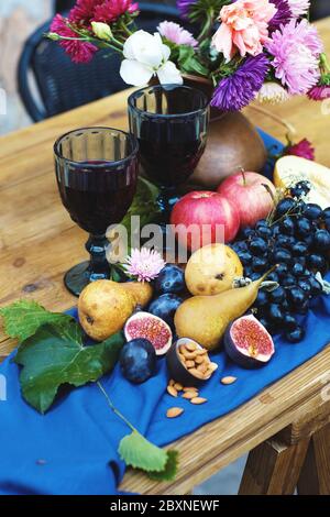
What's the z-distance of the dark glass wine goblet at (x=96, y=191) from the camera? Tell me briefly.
1051 mm.
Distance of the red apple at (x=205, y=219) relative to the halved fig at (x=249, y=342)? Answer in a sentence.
They're about 166 mm apart.
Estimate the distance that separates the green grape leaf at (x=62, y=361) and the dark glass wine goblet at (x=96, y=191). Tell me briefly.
About 166 mm.
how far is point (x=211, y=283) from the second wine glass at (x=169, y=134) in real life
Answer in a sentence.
I'd say 166 mm.
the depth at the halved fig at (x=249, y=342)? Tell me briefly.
Depth: 1024 mm.
